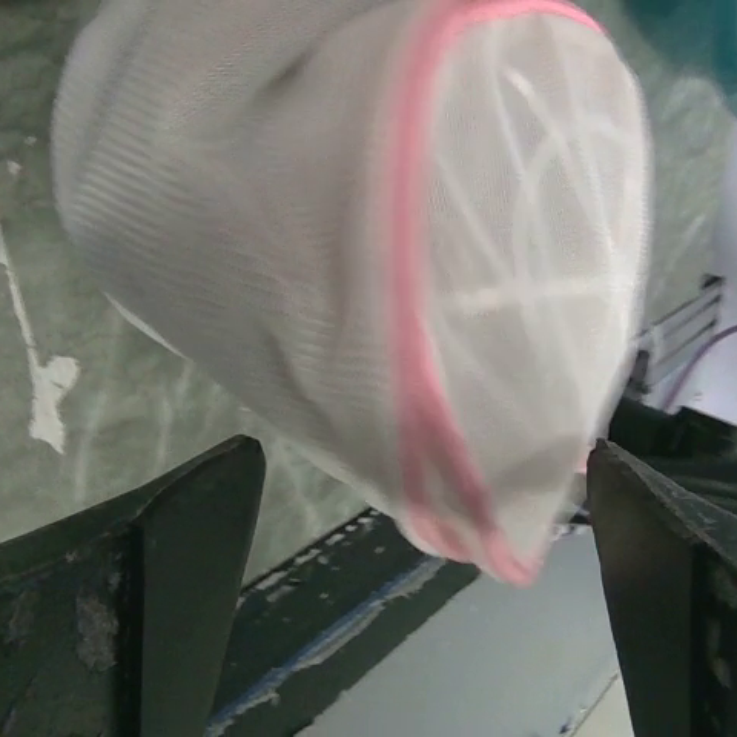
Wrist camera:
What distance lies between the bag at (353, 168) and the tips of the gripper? 0.063 m
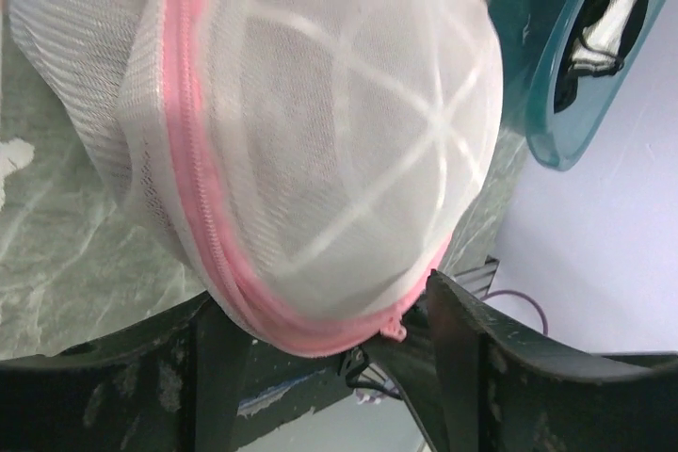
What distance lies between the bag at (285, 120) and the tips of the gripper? 0.070 m
